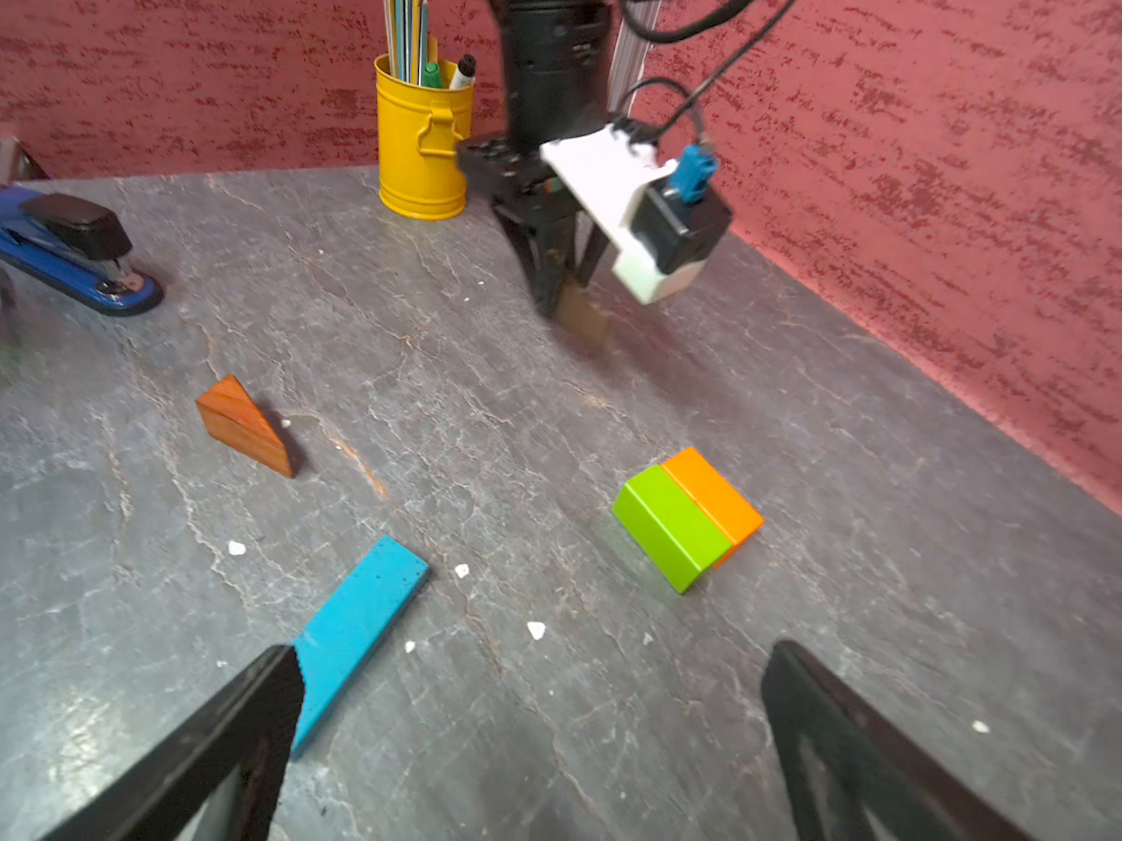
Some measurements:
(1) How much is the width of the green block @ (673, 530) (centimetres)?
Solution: 3.9 centimetres
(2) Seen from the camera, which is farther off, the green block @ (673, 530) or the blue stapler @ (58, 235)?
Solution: The blue stapler
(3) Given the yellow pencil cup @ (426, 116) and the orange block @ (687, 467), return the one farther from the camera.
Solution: The yellow pencil cup
